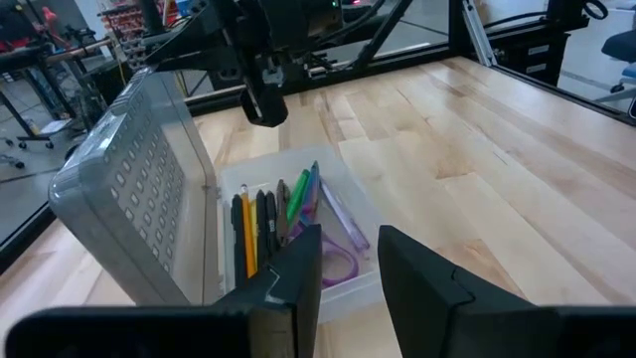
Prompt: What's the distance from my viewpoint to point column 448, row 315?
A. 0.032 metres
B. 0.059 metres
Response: B

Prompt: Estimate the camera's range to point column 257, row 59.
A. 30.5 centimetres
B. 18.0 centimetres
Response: A

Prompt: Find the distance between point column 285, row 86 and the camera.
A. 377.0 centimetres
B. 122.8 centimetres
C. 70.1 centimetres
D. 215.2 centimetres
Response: C

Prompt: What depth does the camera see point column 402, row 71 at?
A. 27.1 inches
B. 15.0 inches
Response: A

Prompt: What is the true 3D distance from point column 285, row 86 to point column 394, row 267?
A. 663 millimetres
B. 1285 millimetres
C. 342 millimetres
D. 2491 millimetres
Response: A

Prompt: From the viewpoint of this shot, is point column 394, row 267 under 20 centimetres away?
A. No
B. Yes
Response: B

